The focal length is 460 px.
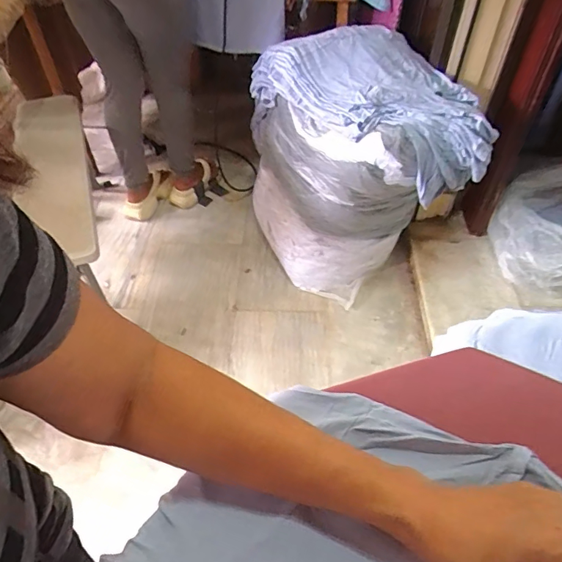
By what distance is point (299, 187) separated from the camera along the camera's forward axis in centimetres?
133.8

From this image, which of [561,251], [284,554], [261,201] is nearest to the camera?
[284,554]

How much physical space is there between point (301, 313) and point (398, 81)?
0.721 metres

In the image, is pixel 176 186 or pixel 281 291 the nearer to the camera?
pixel 281 291

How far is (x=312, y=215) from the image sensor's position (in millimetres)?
1351

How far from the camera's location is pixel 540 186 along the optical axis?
1.599 metres

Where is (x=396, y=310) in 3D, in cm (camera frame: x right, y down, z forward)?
(37.4, 9.6, 147.8)

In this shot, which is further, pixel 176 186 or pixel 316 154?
pixel 176 186

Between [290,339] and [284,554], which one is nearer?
[284,554]

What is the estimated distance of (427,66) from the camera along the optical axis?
124.5 centimetres

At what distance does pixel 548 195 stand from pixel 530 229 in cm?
28.5

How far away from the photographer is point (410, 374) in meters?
0.406

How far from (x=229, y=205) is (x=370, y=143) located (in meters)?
0.783

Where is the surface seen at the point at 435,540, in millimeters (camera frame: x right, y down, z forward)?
(91, 152, 268)

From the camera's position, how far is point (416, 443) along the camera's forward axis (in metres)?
0.344

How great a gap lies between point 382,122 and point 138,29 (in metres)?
0.756

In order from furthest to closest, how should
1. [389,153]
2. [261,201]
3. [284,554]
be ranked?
[261,201]
[389,153]
[284,554]

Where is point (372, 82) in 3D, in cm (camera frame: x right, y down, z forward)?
(23.6, -51.1, 118.0)

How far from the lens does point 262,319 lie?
1489mm

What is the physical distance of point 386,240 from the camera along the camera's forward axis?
58.88 inches

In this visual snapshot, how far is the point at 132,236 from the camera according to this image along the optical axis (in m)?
1.677

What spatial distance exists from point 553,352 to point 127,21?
51.93 inches

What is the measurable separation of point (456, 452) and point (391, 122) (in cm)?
94.1
